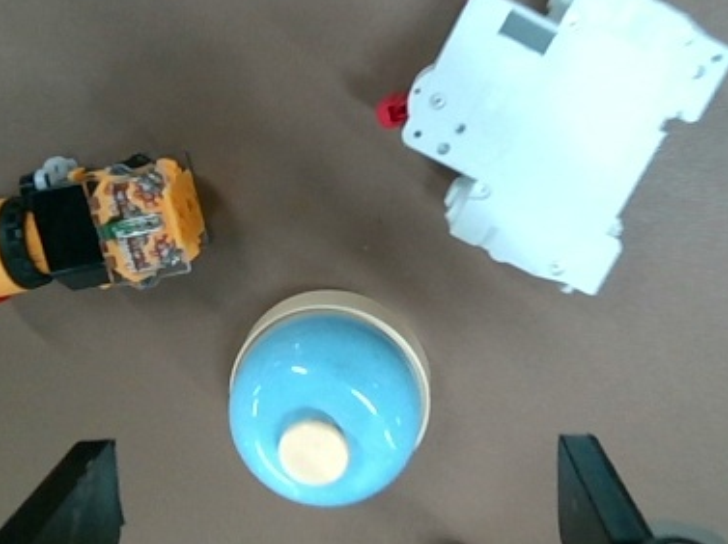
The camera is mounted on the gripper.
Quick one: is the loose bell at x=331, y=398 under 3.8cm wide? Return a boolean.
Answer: false
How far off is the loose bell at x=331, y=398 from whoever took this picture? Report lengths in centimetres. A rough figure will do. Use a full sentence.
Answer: From the lens, the loose bell at x=331, y=398 is about 21cm away.
